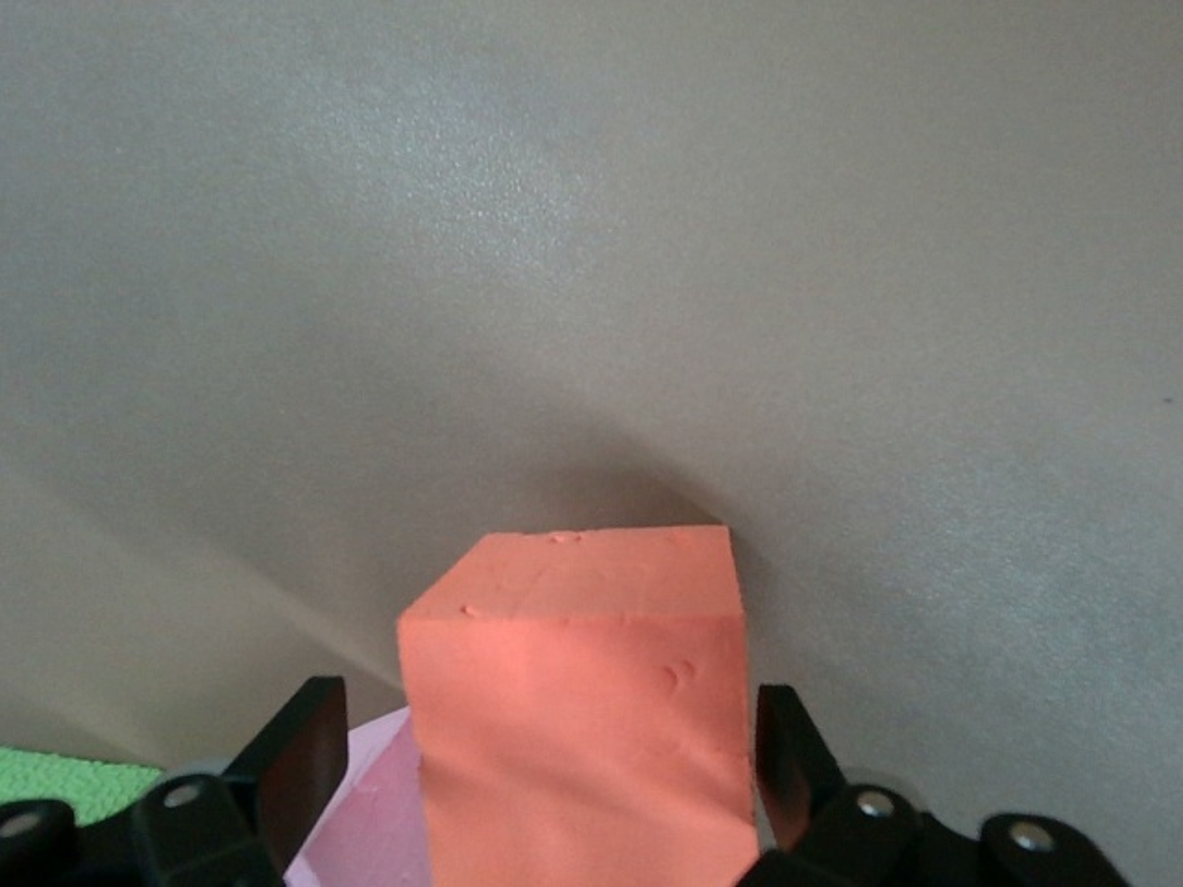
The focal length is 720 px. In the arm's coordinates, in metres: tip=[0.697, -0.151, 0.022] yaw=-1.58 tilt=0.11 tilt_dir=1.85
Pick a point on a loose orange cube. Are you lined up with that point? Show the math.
Loose orange cube: pixel (577, 721)
Where the gripper would land: (552, 721)
Offset right in the picture: about 0.011 m
Offset up in the picture: about 0.018 m
Picture right, in the arm's axes = (cos(yaw), sin(yaw)) = (cos(-1.58), sin(-1.58)) = (-0.009, -1.000)
Picture up, in the arm's axes = (-sin(yaw), cos(yaw)) = (1.000, -0.009)
Move = offset right * picture right + offset up * picture up = 0.011 * (-0.009, -1.000) + 0.018 * (1.000, -0.009) = (0.018, -0.011) m
Goal = tip + move = (0.697, -0.151) + (0.018, -0.011) = (0.715, -0.162) m
Distance to move = sqrt(0.018^2 + (-0.011)^2) = 0.021 m
Lined up (within 0.02 m)? 0.021 >= 0.02, so no
